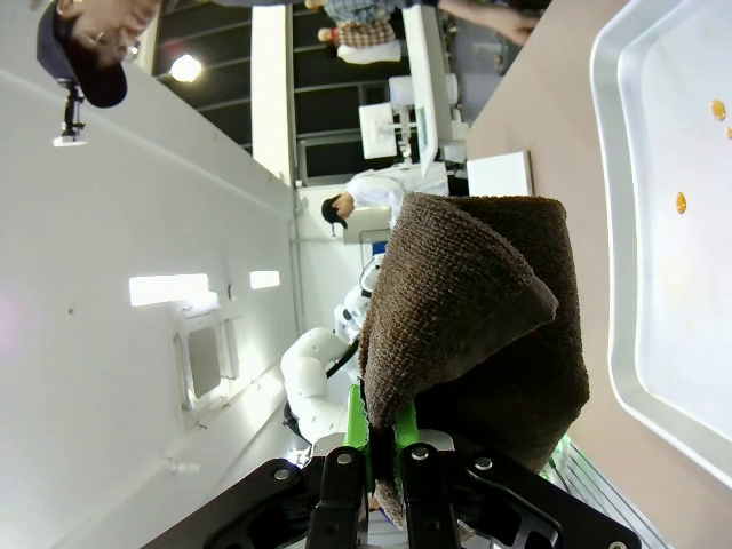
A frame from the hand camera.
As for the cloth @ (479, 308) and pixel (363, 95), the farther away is pixel (363, 95).
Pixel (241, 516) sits 8.9 centimetres from the camera.
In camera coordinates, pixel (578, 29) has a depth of 38.0 centimetres.
